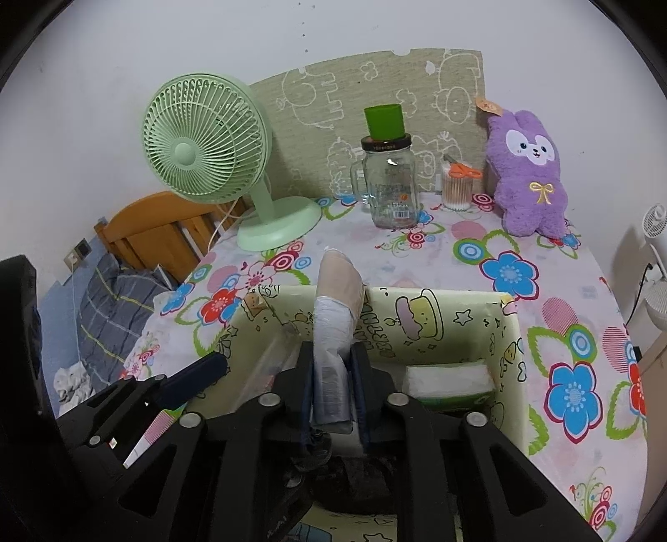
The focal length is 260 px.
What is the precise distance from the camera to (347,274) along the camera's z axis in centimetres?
14.1

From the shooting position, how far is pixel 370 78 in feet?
1.093

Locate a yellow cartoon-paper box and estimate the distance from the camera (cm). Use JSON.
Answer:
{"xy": [459, 302], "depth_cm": 15.0}

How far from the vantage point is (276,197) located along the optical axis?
56.7cm

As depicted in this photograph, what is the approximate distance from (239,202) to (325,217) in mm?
261

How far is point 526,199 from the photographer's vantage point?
0.899 ft

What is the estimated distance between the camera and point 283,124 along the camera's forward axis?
1.426 feet

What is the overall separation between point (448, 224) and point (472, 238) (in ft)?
0.164

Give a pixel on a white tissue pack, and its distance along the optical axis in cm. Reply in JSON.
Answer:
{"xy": [448, 382], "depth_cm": 12.7}

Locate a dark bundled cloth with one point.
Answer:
(354,471)

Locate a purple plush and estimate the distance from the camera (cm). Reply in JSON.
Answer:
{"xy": [529, 175], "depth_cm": 26.2}

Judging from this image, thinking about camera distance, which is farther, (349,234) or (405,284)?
(349,234)

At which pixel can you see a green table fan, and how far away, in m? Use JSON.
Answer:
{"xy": [209, 154], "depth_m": 0.277}

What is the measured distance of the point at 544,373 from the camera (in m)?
0.170

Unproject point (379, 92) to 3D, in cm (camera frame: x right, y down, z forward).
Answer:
(8.3, -33.6, 34.9)

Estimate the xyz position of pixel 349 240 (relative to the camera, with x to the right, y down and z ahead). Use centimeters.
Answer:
(2.8, -6.9, 39.3)

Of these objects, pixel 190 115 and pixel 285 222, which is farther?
pixel 285 222

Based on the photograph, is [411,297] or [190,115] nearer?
[411,297]

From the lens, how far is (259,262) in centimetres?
40.3

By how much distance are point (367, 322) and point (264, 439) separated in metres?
0.129

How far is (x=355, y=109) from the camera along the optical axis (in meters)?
0.384

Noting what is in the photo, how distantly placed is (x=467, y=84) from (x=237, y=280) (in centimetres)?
51.1
